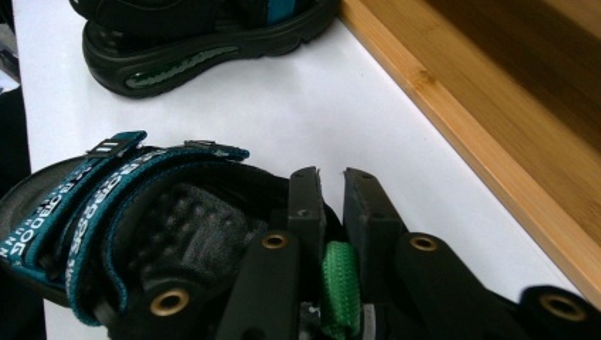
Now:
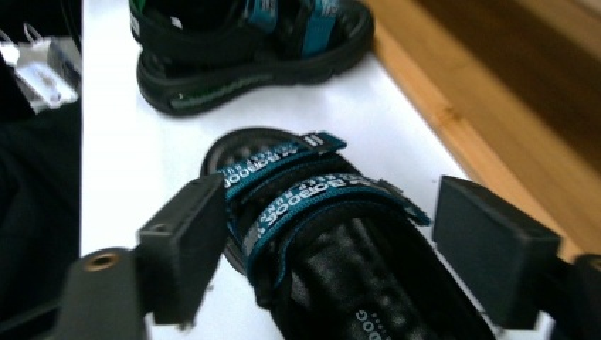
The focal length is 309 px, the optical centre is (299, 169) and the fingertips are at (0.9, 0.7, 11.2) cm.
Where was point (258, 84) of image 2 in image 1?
[223, 57]
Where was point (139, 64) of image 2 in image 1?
[84, 40]
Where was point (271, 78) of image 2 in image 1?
[236, 50]
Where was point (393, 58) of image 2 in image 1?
[362, 22]
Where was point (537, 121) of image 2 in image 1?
[508, 79]
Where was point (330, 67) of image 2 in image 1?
[299, 35]
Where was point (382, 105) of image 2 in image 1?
[355, 72]
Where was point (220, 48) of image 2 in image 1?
[176, 18]
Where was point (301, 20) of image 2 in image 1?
out of view
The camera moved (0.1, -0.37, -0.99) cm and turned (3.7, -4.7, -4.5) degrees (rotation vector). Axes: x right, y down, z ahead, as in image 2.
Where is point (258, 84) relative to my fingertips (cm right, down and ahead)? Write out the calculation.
Same point in image 1: (223, 57)
Lens distortion: small
Without the rotation = (223, 57) rotated by (-3.7, 4.7, 4.5) degrees = (259, 76)
Parallax in y = 76 - 84 = -8 px, too small to triangulate
Depth by eye: about 24.4 cm
Right of the camera = (x - centre x) * depth / focal length = (258 - 299) * 24.4 / 309 = -3.2 cm
Down from the camera = (y - centre y) * depth / focal length = (84 - 169) * 24.4 / 309 = -6.7 cm
Offset = (right, down, depth) - fingertips = (-3.2, -6.7, 24.4) - (0.9, 0.7, 11.2) = (-4.1, -7.4, 13.2) cm
Between the fingers? no
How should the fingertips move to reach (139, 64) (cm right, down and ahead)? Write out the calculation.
Same point in image 1: (84, 40)
Lens distortion: small
Without the rotation = (84, 40) rotated by (-3.7, 4.7, 4.5) degrees = (133, 54)
Parallax in y = 54 - 64 = -10 px
Pixels from centre = 54 - 169 = -115 px
Depth = (focal length * move down - pixels from centre * move ahead) / parallax = (309 * (-0.37) - (-115) * (-0.99)) / (-10) = (-114.33 - 113.85) / (-10) = -228.18 / (-10) = 22.8 cm
Right of the camera = (x - centre x) * depth / focal length = (139 - 299) * 22.8 / 309 = -11.8 cm
Down from the camera = (y - centre y) * depth / focal length = (64 - 169) * 22.8 / 309 = -7.7 cm
Offset = (right, down, depth) - fingertips = (-11.8, -7.7, 22.8) - (0.9, 0.7, 11.2) = (-12.7, -8.4, 11.6) cm
Between the fingers? no
